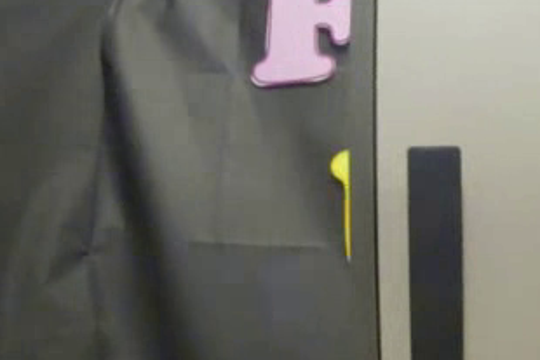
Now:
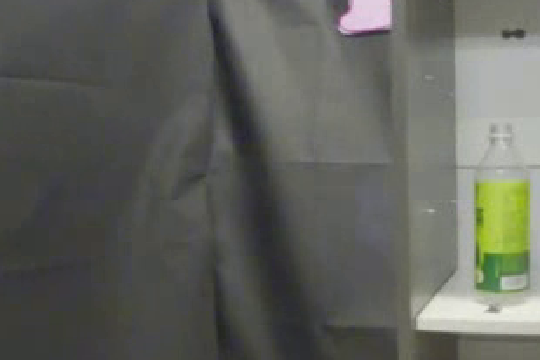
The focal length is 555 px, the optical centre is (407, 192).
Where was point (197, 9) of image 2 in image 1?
[87, 48]
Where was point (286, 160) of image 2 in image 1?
[185, 240]
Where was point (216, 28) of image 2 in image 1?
[108, 73]
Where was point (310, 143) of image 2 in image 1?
[214, 219]
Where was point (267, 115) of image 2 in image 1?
[161, 181]
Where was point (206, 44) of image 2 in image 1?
[94, 90]
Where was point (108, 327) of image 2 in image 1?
out of view
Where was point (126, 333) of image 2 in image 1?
out of view
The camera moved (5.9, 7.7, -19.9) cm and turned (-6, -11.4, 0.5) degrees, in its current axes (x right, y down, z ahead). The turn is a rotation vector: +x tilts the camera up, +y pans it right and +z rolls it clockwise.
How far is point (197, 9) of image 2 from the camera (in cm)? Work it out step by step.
In image 1: (87, 48)
Lens distortion: too large to triangulate
Depth ≈ 132.7 cm
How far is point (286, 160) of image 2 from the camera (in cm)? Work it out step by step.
In image 1: (185, 240)
Lens distortion: too large to triangulate
Depth ≈ 129.0 cm
